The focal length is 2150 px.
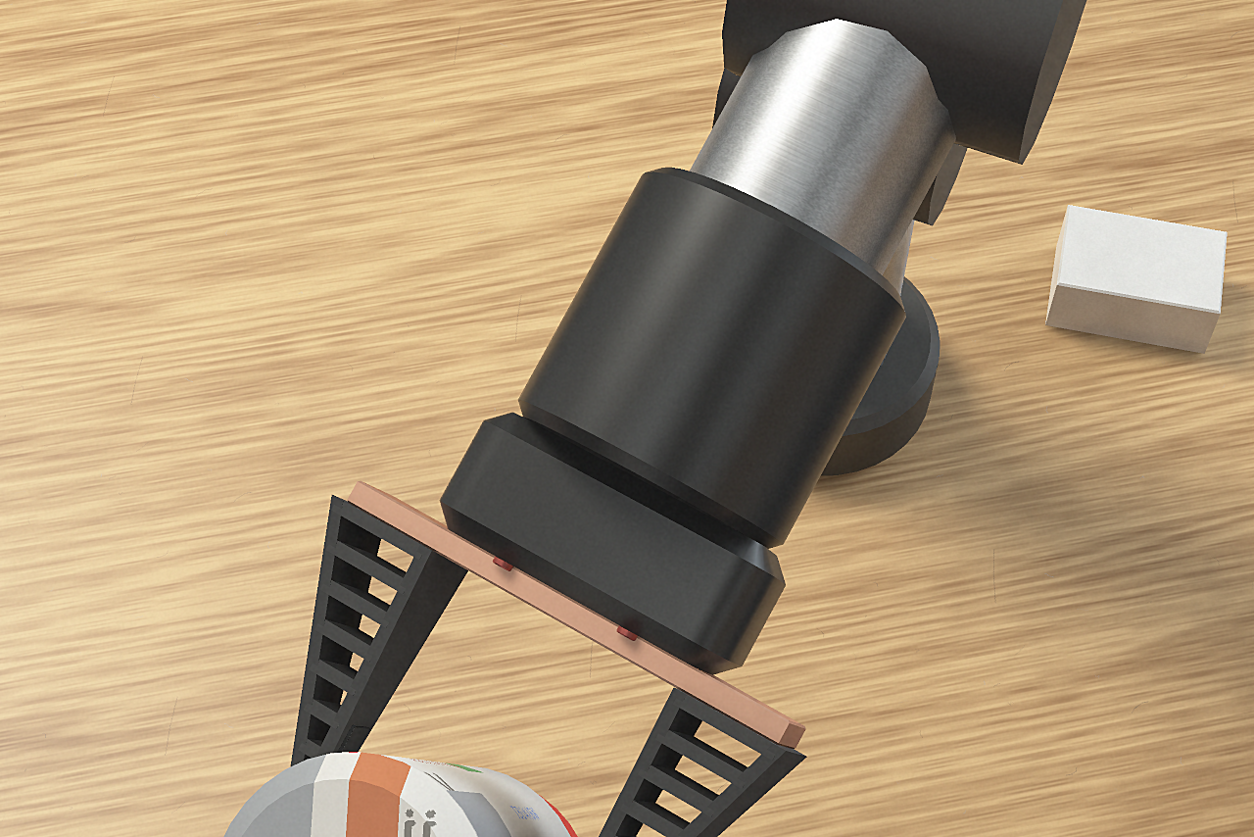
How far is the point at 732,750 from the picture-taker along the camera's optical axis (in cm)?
75.3

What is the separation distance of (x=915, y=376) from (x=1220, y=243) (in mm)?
144

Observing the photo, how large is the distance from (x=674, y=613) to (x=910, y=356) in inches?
13.55

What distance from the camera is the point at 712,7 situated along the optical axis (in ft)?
3.13

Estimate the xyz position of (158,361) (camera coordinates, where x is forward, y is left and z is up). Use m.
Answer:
(0.844, 0.184, 0.023)

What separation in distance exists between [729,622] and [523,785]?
0.264 feet

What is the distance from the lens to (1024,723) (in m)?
0.76

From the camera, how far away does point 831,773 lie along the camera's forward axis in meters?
0.75

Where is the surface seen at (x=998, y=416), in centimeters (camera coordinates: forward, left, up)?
(83.2, -14.4, 0.1)

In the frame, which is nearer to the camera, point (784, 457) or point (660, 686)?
point (784, 457)

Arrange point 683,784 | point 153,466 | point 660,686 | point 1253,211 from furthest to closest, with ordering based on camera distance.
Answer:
point 1253,211 → point 153,466 → point 660,686 → point 683,784

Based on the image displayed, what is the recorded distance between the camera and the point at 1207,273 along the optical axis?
836 millimetres

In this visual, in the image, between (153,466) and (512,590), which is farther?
(153,466)

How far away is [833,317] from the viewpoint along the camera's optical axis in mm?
478

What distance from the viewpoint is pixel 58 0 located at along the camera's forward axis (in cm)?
95.3

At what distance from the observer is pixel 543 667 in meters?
0.77

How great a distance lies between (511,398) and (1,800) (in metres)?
0.24
